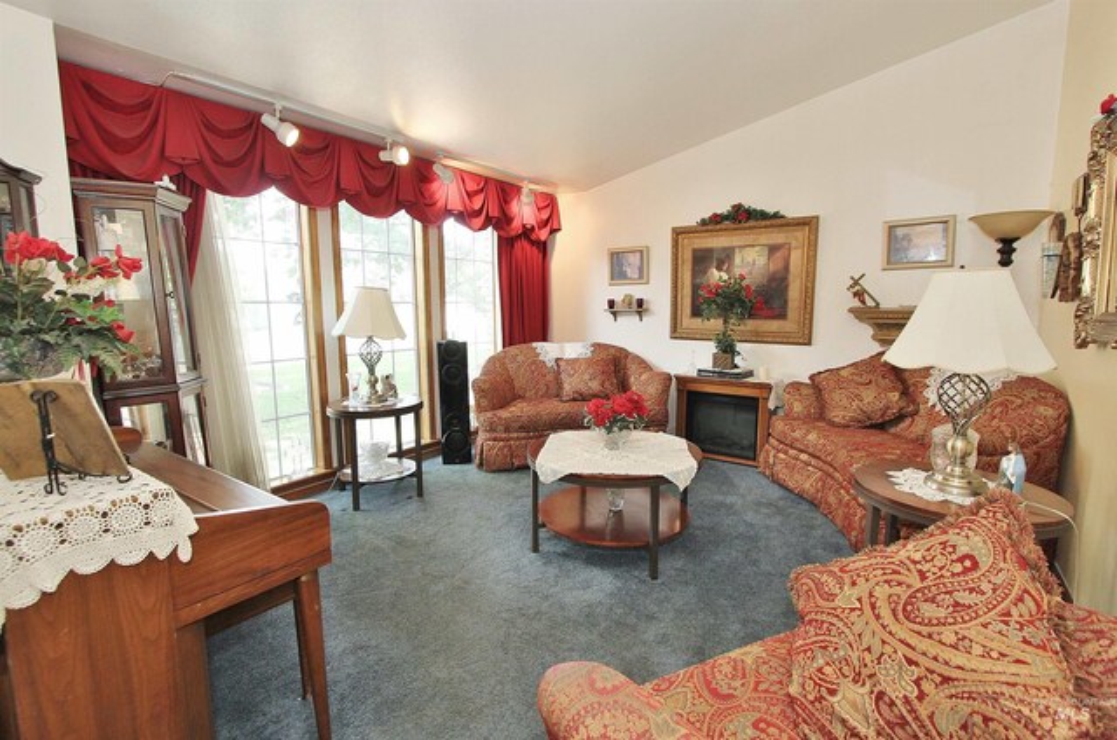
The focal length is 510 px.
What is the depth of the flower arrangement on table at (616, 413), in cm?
279.5
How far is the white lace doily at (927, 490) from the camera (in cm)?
195.1
